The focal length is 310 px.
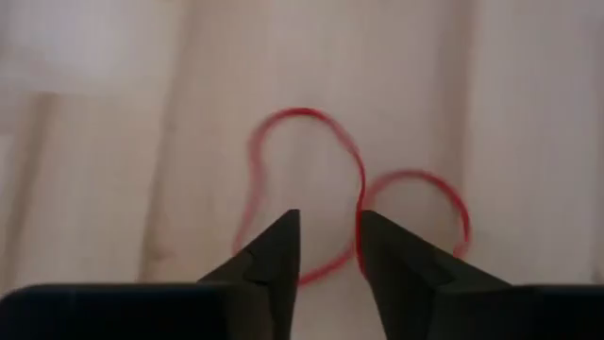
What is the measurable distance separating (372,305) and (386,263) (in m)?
0.051

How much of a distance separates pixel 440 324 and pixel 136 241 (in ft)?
0.456

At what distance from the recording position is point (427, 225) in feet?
0.402

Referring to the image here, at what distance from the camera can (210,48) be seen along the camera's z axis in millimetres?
153

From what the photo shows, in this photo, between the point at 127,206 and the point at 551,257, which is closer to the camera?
the point at 551,257

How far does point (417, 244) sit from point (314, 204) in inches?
2.41

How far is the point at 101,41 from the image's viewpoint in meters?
0.167

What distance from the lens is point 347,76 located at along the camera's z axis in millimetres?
137

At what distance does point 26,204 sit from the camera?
6.34 inches

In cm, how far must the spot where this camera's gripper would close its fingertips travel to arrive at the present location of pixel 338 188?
2.5

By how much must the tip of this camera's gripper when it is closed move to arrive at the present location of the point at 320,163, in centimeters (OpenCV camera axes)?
(-0.3, -2.3, 2.5)

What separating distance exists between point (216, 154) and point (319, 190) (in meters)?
0.052

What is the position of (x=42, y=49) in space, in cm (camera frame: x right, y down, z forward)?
(-15.0, -7.1, 17.4)

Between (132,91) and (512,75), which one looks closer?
(512,75)

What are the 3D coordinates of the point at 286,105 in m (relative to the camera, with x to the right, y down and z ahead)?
(-0.008, -0.031, 0.141)

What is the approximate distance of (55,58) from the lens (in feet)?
0.561

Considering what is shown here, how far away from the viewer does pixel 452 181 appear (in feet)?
0.404

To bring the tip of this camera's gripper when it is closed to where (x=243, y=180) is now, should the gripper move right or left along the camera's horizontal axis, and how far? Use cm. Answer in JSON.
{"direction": "left", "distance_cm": 3.8}

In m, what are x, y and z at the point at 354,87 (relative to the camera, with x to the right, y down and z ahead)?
(0.022, -0.038, 0.136)

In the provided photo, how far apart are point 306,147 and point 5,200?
16.7 cm

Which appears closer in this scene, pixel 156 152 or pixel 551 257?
pixel 551 257

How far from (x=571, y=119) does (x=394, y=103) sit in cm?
6.7

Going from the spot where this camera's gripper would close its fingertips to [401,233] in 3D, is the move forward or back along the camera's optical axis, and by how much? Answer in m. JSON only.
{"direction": "back", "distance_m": 0.026}

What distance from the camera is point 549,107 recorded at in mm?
120

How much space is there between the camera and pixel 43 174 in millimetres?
162
